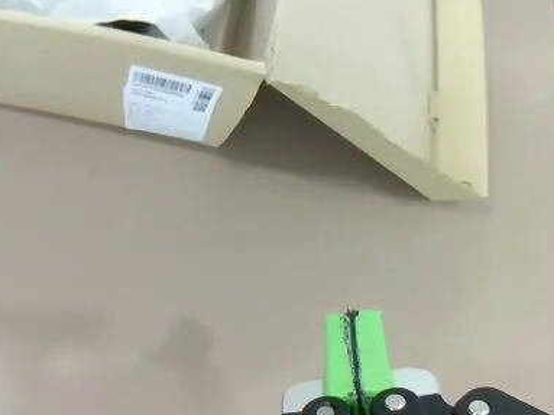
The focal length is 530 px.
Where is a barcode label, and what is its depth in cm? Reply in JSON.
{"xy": [171, 100], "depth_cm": 27.6}
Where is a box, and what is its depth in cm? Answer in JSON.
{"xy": [25, 49], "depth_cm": 23.9}
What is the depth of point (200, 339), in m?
0.332
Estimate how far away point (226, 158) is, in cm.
36.2
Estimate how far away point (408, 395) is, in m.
0.109
